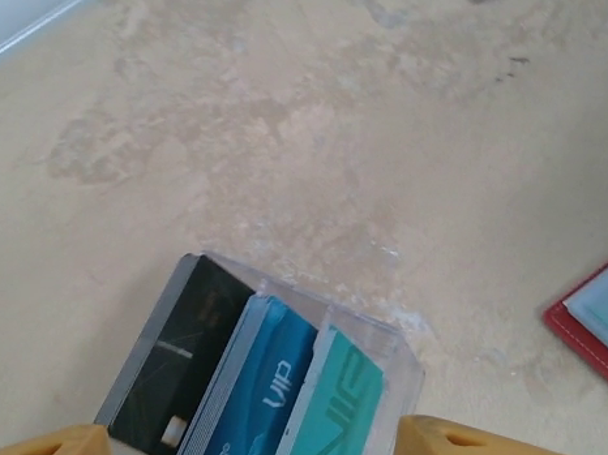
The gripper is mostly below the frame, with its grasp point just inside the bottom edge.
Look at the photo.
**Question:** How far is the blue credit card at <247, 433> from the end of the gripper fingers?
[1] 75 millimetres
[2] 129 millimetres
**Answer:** 2

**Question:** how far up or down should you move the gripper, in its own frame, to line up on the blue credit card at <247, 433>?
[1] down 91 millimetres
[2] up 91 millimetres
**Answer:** 1

